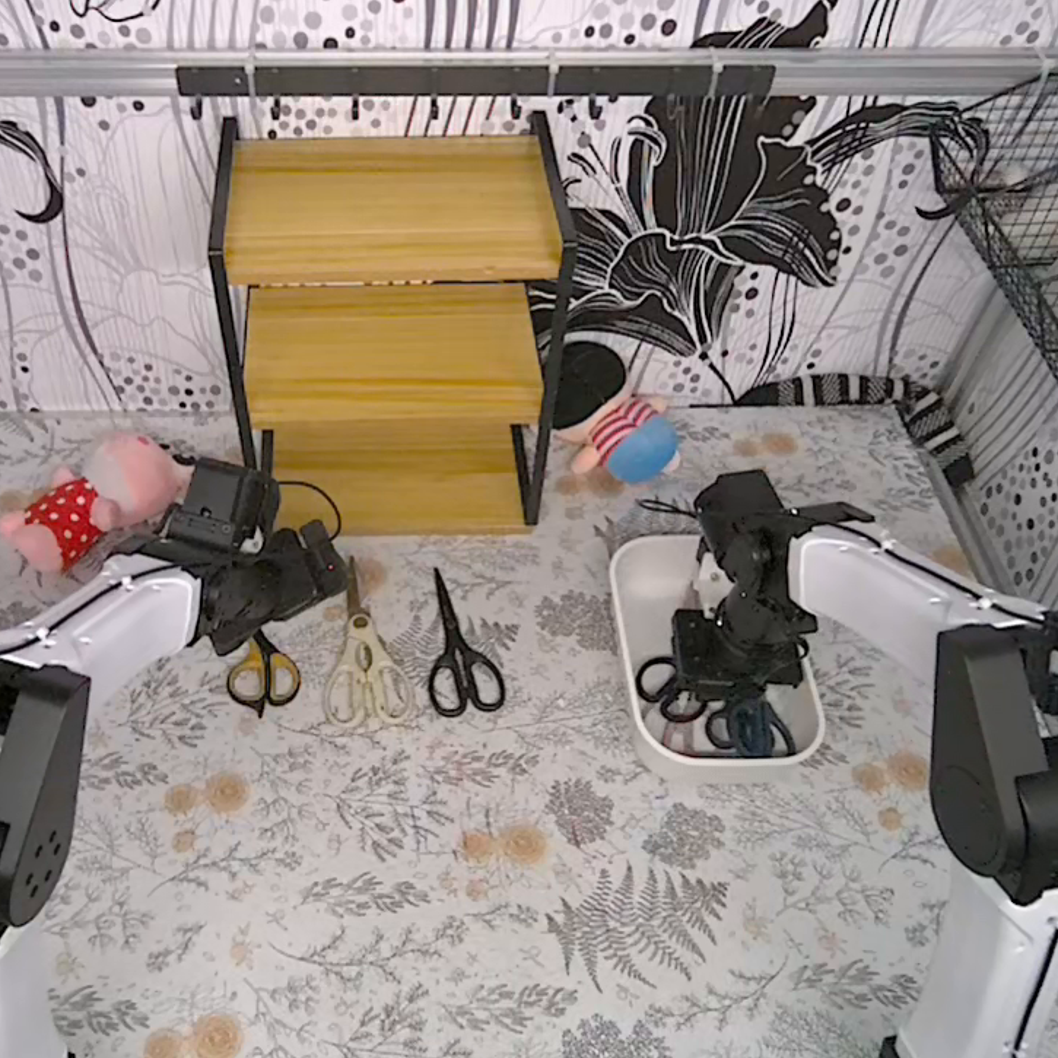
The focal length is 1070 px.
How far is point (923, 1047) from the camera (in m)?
0.656
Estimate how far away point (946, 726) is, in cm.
55.6
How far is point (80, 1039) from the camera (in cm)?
81.9
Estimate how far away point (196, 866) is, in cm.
90.5
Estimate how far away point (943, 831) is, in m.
0.571
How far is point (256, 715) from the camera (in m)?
0.986
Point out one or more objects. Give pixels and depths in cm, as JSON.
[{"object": "striped plush tail", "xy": [923, 406], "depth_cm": 123.4}]
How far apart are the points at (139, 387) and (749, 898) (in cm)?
83.6
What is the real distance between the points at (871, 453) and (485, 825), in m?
0.643
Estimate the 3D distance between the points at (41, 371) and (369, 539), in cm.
43.5
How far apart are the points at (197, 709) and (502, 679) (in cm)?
28.9
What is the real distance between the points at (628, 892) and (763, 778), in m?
0.170
